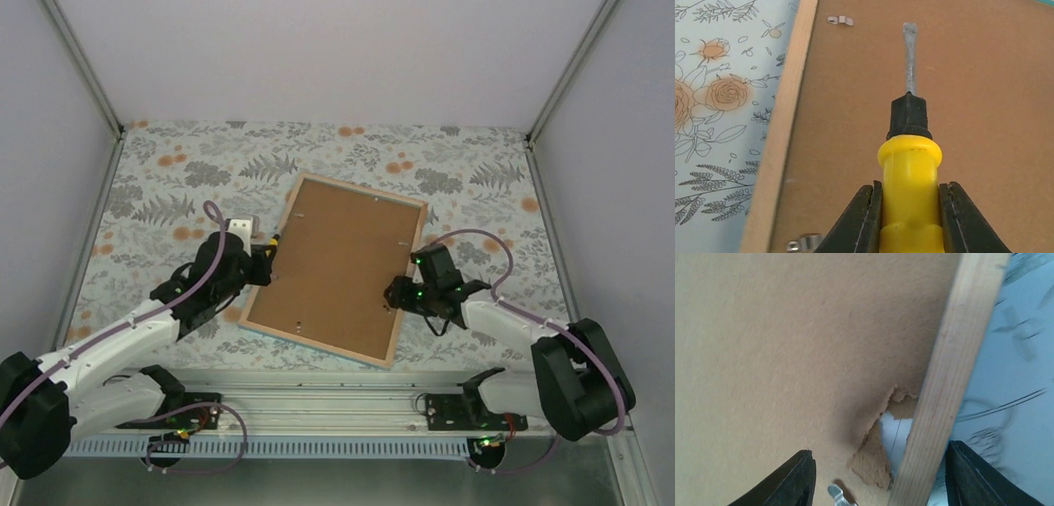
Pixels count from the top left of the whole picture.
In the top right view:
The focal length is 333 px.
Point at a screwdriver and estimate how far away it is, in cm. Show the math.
Pixel: (909, 152)
Edge pixels: (881, 145), (937, 144)
Size in the image = sqrt((937 - 881)^2 + (145 - 144)^2) = 56 px
Actual size ≈ 1.6 cm
Depth = focal length * actual size / size in the image = 333 * 1.6 / 56 = 9.5 cm
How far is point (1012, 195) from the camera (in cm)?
27.3
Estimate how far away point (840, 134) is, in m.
0.25
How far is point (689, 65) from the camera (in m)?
0.24
